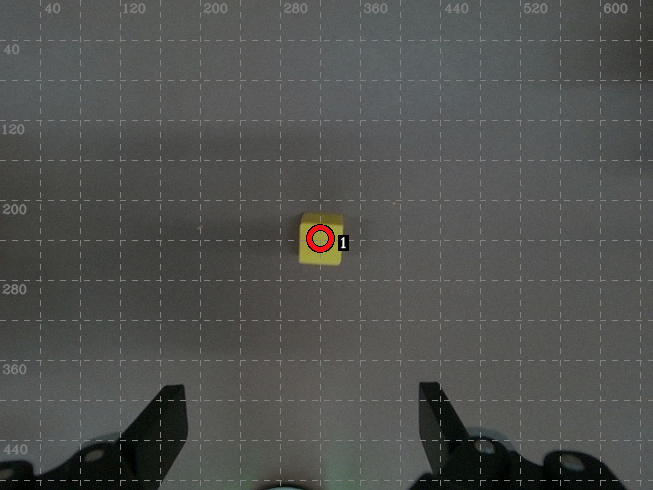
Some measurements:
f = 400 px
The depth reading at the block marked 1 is 17.8 inches.
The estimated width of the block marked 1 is 2.0 inches.
